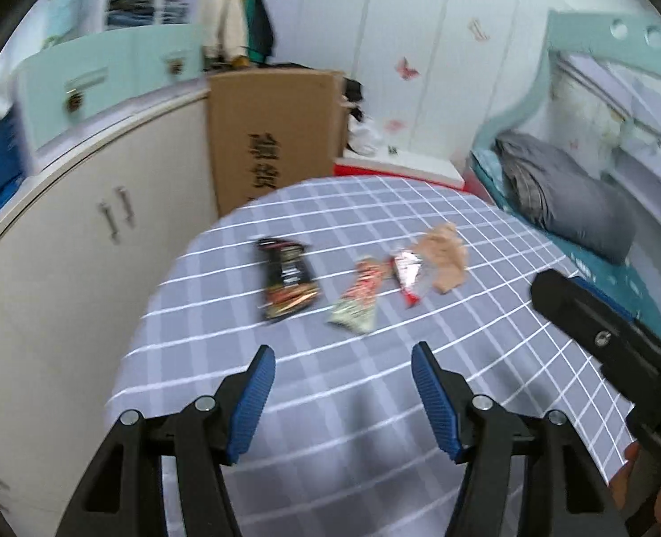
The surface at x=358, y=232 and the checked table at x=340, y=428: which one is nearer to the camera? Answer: The checked table at x=340, y=428
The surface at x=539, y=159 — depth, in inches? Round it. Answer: 39 inches
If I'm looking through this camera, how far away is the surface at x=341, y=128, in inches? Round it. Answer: 47 inches
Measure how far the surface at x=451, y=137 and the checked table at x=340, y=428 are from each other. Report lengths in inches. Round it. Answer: 66 inches
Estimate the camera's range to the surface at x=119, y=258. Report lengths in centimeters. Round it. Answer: 57 centimeters
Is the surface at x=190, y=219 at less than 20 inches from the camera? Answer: No
